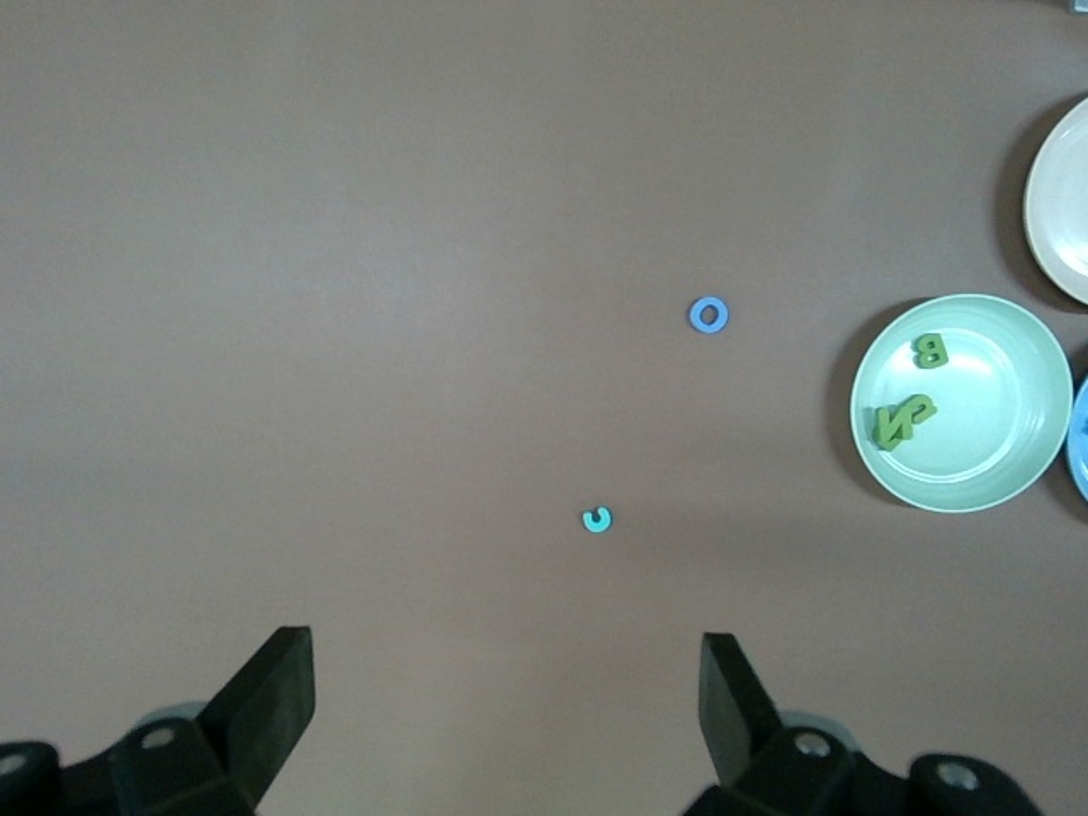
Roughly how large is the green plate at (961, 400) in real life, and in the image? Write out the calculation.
Real size ≈ 19.8 cm
Edges: (881, 483), (1041, 323)
Size in pixels = √((1041 − 881)² + (483 − 323)²) = 226 px
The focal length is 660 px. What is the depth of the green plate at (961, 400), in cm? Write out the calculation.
Depth = focal length × real size / size in pixels = 660 × 19.8 / 226 = 57.8 cm
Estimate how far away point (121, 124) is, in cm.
59.8
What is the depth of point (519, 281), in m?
0.61
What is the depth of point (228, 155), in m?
0.60
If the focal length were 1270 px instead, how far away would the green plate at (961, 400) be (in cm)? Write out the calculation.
Depth = focal length × real size / size in pixels = 1270 × 19.8 / 226 = 111.3 cm
